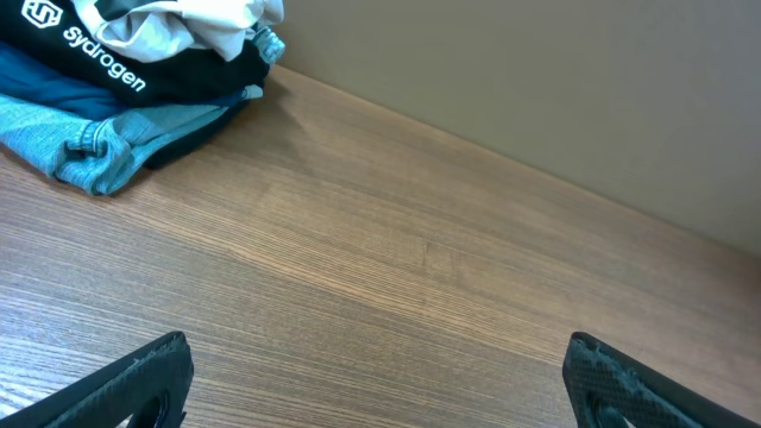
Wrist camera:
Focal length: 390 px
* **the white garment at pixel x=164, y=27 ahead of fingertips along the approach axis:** 246 mm
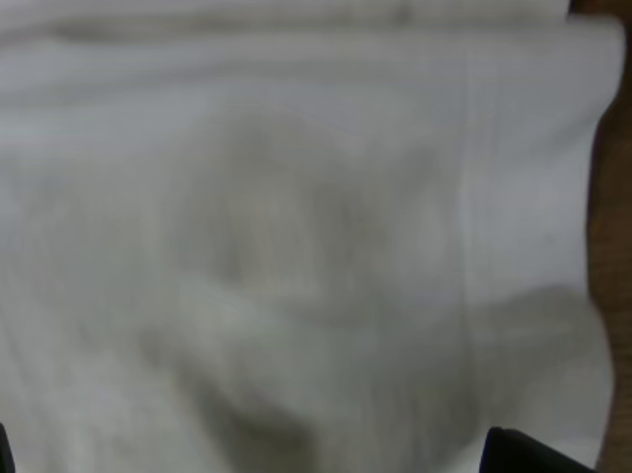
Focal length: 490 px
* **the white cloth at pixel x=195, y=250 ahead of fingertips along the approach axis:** 47 mm
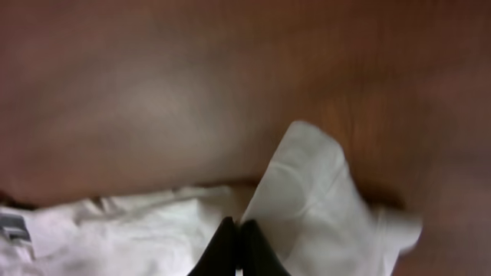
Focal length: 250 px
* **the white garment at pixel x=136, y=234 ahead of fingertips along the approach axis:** 120 mm
